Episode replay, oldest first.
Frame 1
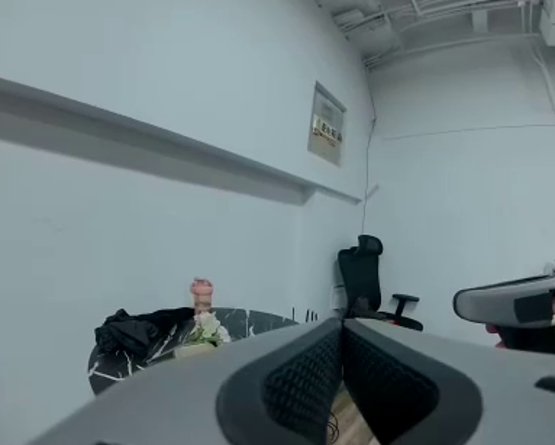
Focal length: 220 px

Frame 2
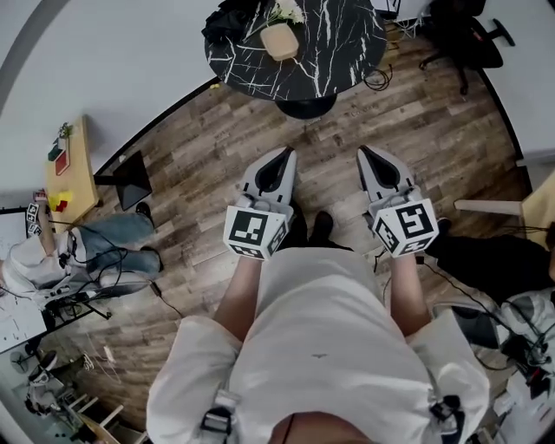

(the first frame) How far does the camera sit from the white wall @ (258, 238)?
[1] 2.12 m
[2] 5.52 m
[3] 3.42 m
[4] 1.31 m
4
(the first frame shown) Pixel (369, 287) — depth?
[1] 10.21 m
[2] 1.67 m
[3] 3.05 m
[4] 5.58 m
2
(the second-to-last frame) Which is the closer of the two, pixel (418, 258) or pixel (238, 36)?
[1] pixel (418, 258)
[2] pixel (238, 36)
2
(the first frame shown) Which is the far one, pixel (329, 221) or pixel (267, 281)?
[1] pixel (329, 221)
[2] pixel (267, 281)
1
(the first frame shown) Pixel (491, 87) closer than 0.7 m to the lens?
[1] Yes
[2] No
2
